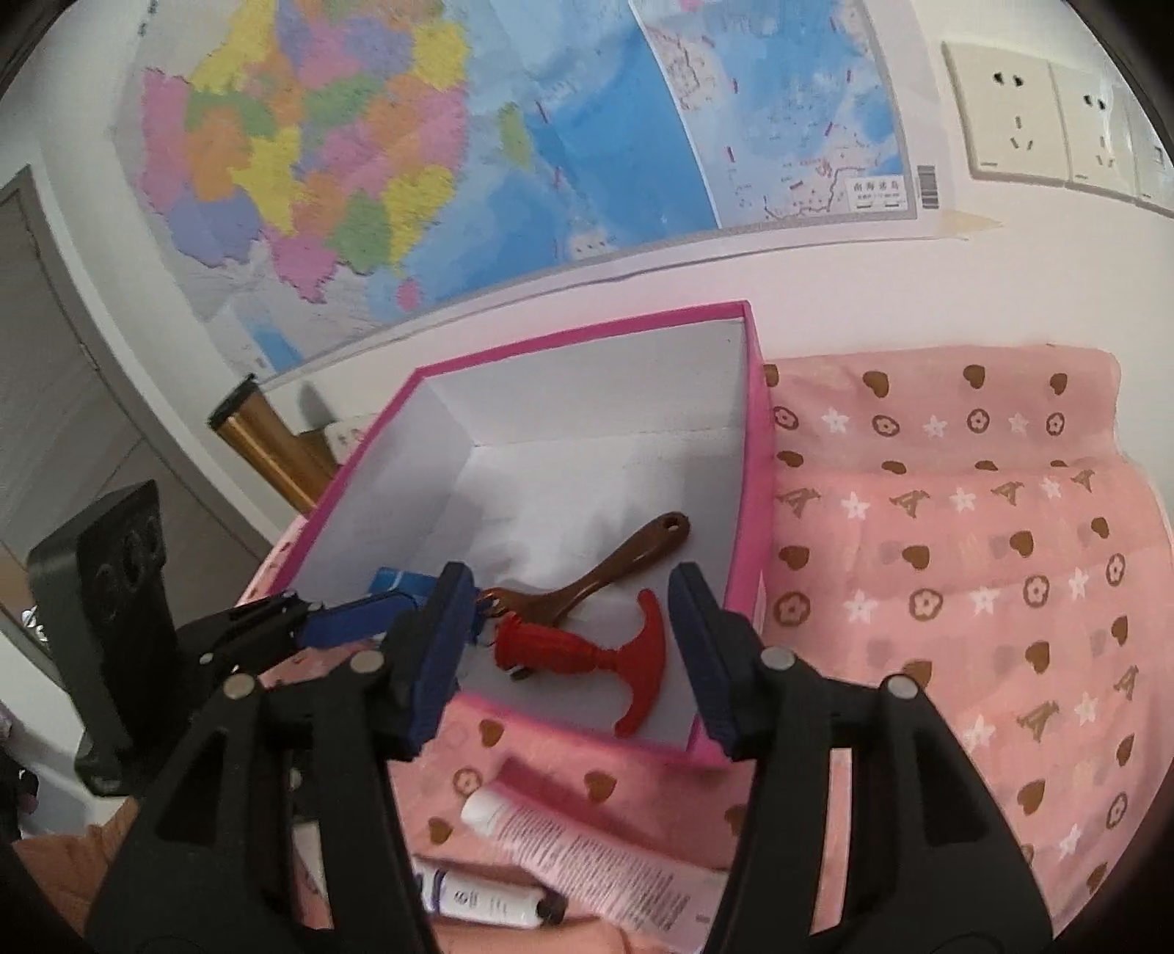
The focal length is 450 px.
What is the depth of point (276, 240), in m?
0.37
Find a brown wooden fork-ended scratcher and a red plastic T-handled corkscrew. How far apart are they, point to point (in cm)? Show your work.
Brown wooden fork-ended scratcher: at (595, 577), depth ≈ 27.2 cm
Red plastic T-handled corkscrew: at (588, 654), depth ≈ 23.1 cm
Offset in the image plane ≈ 3.4 cm
Depth offset = 27.2 − 23.1 = 4.1 cm
Straight-line distance = √(offset in the image plane² + depth offset²) = √(3.4² + 4.1²) = 5.3 cm
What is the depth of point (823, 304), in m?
0.25
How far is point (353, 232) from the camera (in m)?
0.34
